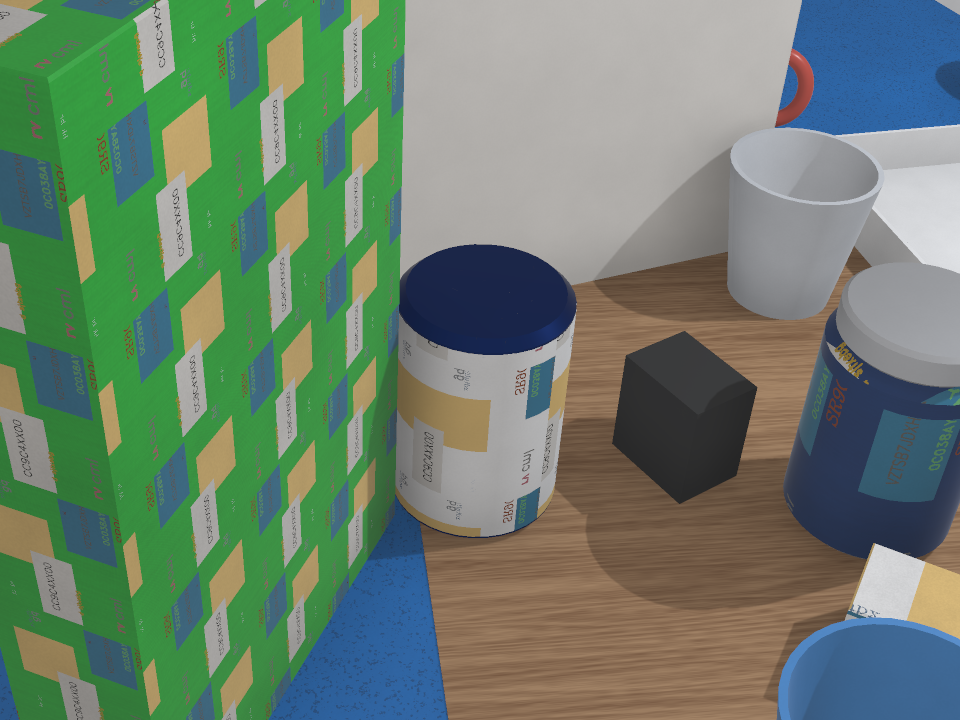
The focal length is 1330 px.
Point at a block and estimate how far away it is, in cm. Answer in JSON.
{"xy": [683, 415], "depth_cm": 58.1}
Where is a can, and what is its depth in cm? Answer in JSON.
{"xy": [481, 388], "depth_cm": 52.4}
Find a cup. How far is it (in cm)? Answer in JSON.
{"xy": [790, 233], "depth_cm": 67.9}
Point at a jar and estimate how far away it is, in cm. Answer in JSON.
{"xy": [883, 416], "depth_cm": 53.1}
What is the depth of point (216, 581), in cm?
41.9
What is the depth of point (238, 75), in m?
0.345
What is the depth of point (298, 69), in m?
0.378
